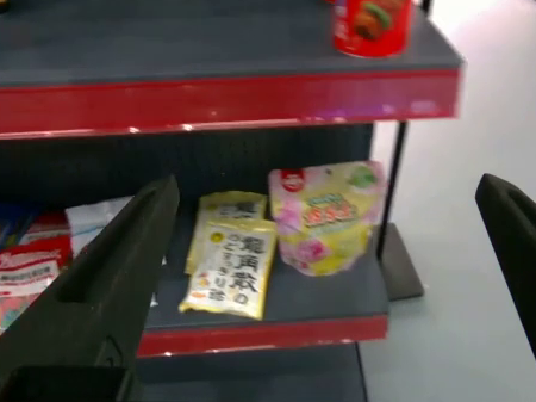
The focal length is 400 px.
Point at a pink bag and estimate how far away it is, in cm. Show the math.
Pixel: (326, 216)
Edges: (277, 225), (380, 214)
Size in the image = √((380 - 277)² + (225 - 214)²) = 104 px
Physical size ≈ 16.9 cm
Distance from the camera = focal length · physical size / size in the image = 400 · 16.9 / 104 = 65.0 cm
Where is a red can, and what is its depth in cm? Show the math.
Pixel: (371, 19)
Edges: (335, 22), (409, 22)
Size in the image = 409 - 335 = 74 px
Physical size ≈ 6.1 cm
Distance from the camera = focal length · physical size / size in the image = 400 · 6.1 / 74 = 33.0 cm
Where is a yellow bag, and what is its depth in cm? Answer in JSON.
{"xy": [230, 267], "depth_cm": 68.2}
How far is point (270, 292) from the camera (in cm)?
67.6
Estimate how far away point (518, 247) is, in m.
0.100
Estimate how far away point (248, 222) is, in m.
0.751
